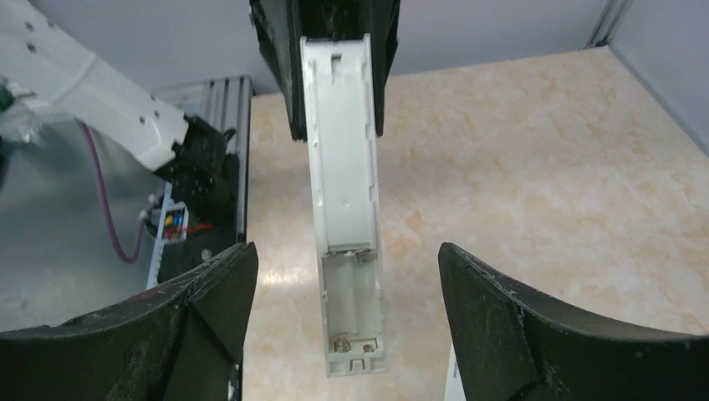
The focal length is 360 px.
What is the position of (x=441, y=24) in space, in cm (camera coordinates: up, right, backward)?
(34.0, 16.6, -68.4)

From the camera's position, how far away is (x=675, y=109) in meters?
0.603

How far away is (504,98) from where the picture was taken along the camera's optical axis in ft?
2.099

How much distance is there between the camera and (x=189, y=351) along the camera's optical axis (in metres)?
0.088

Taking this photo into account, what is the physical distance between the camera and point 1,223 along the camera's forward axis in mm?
554

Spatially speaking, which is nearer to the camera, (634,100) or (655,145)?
(655,145)

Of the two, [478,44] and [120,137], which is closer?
[120,137]

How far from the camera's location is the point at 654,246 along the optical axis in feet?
1.540

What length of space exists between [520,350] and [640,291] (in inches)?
19.11

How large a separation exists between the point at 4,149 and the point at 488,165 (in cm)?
84.5

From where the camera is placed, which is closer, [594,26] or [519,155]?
[519,155]

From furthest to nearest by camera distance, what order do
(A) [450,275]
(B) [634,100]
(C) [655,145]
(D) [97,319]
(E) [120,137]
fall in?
1. (B) [634,100]
2. (C) [655,145]
3. (E) [120,137]
4. (A) [450,275]
5. (D) [97,319]

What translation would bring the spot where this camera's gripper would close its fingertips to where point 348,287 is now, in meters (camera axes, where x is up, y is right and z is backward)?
(-0.016, 0.001, -0.006)

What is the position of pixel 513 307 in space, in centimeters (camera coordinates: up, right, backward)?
(-2.4, 3.7, -8.4)

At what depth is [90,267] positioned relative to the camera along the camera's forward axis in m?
0.501

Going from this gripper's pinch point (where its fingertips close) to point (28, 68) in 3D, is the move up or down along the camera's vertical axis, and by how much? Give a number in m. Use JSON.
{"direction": "up", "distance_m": 0.140}

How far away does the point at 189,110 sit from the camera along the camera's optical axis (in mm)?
675

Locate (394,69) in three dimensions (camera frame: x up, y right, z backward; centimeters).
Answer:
(27.6, 8.2, -74.7)

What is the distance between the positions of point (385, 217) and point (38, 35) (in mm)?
418

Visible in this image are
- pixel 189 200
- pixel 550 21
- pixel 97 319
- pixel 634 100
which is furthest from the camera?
pixel 550 21

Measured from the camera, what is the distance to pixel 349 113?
148 millimetres

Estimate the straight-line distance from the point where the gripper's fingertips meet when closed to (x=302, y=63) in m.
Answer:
0.082

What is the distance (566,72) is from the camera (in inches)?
26.39

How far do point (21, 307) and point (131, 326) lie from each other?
0.584m

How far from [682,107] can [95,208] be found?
3.171ft

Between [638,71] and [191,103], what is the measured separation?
83.9 cm

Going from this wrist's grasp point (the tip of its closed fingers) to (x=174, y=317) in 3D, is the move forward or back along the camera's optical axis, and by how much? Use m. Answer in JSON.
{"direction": "back", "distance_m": 0.067}
